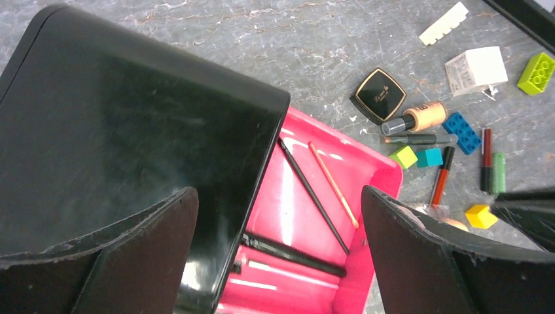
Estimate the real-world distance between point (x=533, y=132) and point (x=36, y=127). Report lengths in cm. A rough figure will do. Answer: 66 cm
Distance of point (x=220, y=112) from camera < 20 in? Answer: Yep
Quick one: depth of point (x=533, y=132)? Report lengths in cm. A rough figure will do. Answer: 47 cm
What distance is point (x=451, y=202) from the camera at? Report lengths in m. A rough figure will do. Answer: 0.43 m
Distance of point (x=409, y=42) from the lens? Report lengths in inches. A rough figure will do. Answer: 18 in
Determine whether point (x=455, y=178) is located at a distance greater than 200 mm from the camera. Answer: Yep
